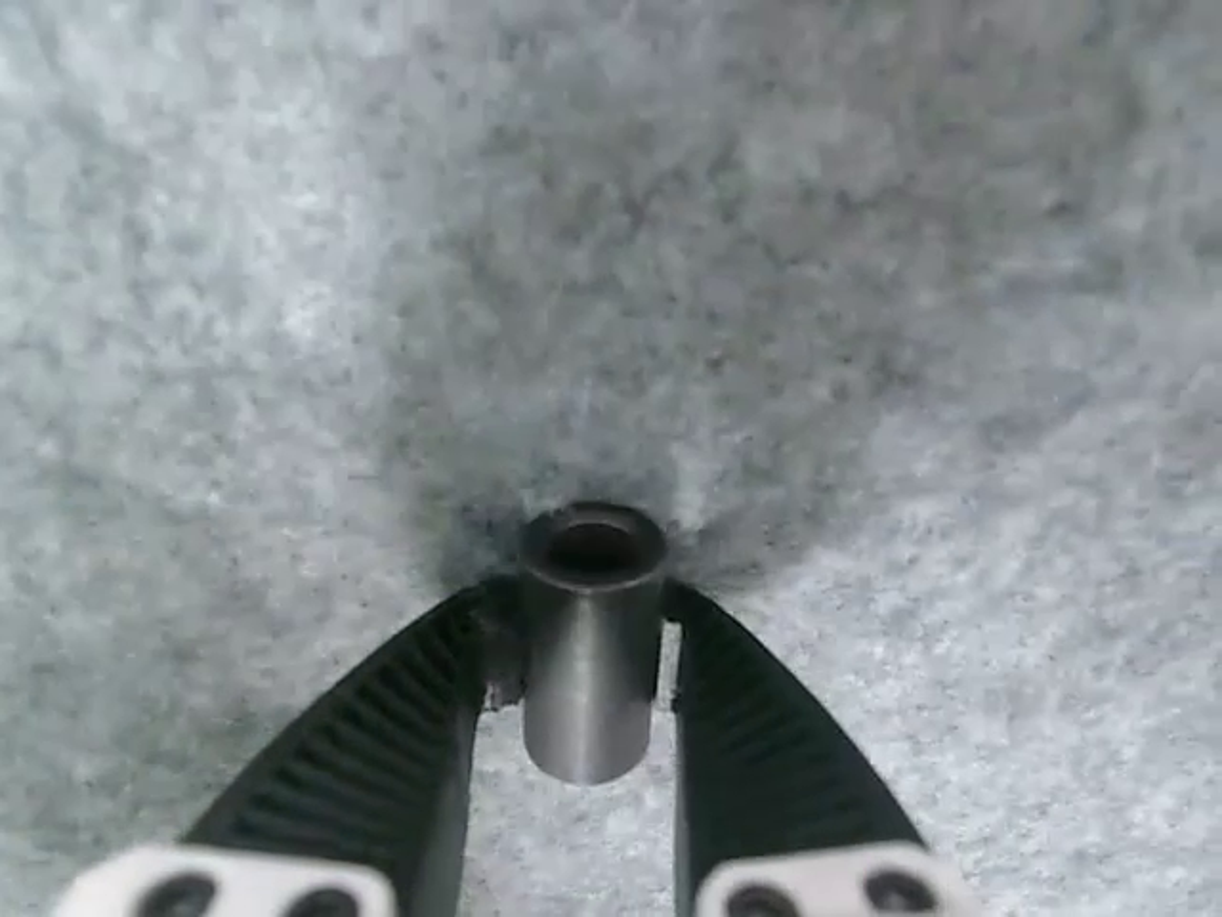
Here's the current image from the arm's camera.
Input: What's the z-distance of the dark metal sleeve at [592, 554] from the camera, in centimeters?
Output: Maybe 11.5 centimeters.
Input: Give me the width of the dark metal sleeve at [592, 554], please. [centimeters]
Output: 1.8 centimeters or so.
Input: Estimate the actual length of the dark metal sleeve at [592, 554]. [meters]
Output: Best guess, 0.039 meters.
